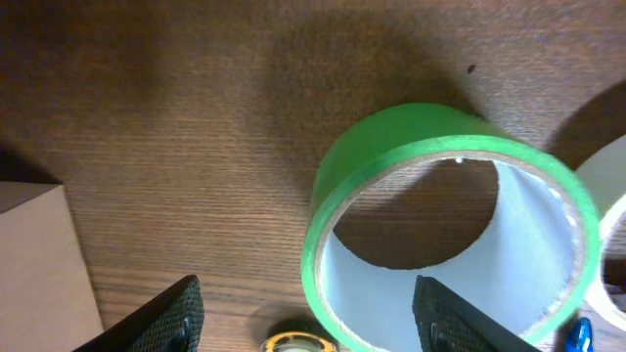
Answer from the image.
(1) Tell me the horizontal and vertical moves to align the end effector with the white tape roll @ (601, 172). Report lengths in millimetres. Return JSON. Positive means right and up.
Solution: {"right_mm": 113, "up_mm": 21}
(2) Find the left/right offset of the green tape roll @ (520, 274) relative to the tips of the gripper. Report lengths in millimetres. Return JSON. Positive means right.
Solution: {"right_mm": 77}
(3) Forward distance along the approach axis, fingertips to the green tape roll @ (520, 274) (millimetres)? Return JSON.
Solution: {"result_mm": 19}
